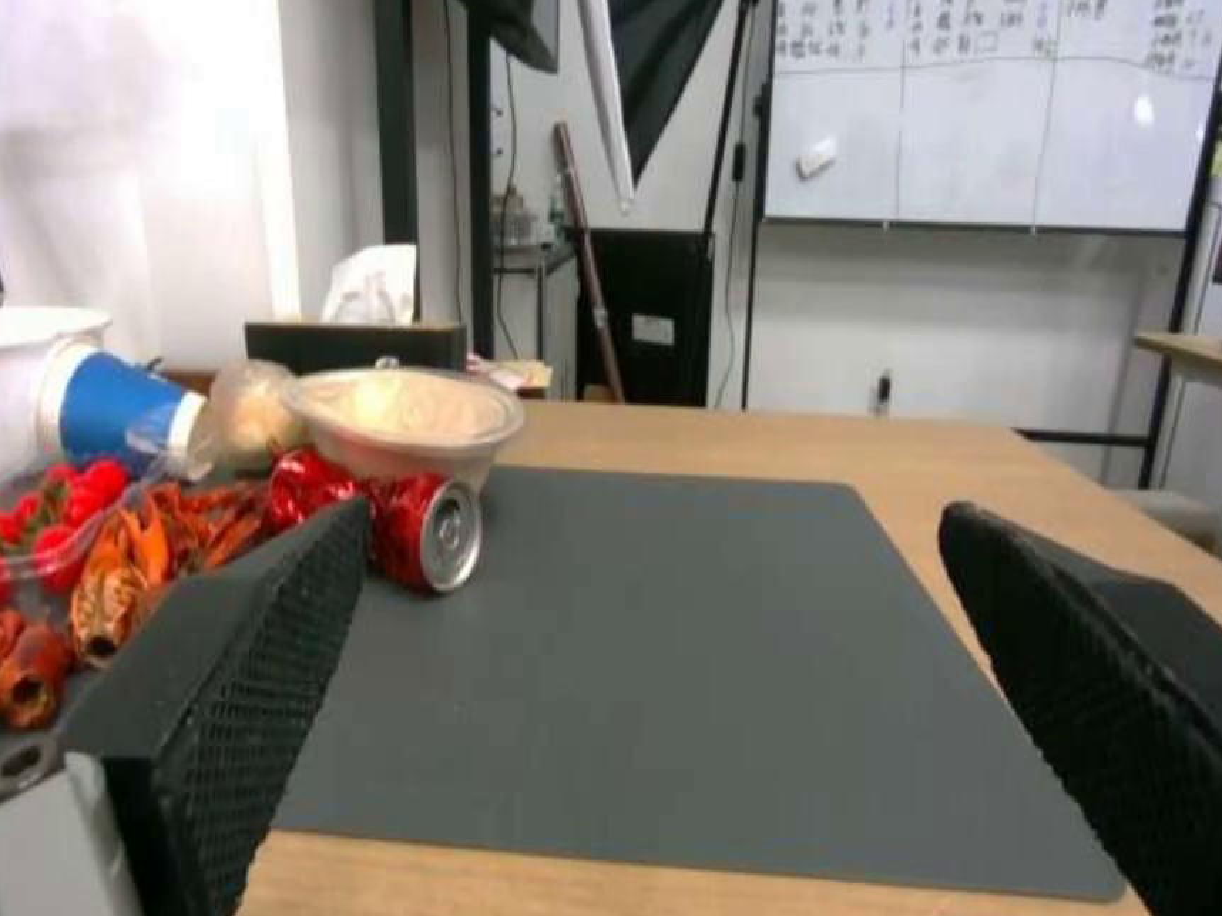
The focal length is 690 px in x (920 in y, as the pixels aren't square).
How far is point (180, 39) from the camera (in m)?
0.789
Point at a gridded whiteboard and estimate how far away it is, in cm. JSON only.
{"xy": [990, 100], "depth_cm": 232.8}
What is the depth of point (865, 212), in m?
2.450
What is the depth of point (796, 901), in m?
0.245
